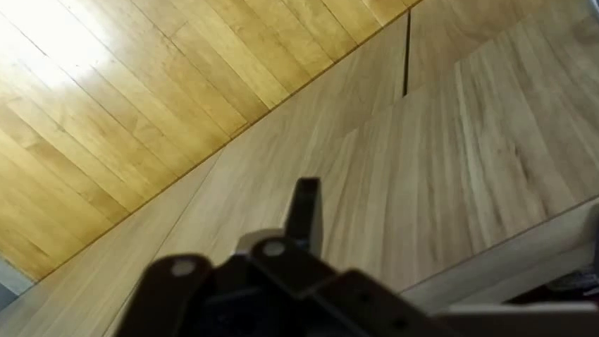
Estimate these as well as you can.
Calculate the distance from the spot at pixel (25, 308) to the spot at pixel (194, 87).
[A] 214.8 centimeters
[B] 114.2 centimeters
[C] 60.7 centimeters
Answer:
[C] 60.7 centimeters
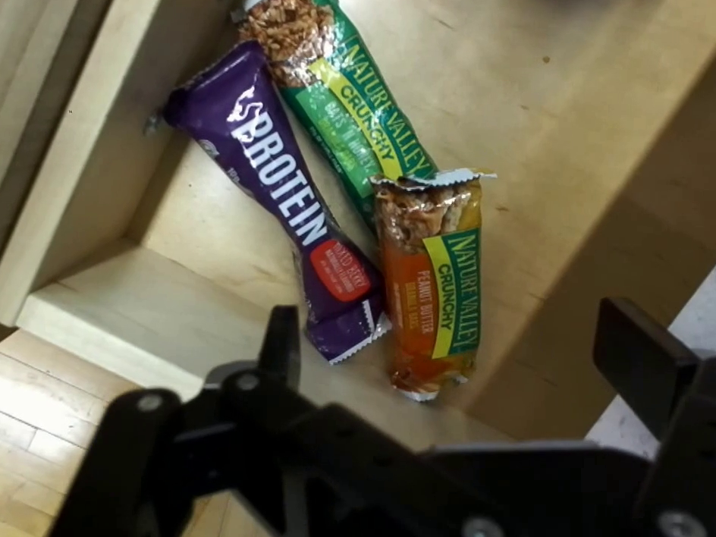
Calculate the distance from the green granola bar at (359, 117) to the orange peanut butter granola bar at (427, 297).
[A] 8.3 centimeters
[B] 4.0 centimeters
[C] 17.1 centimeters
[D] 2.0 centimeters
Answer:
[A] 8.3 centimeters
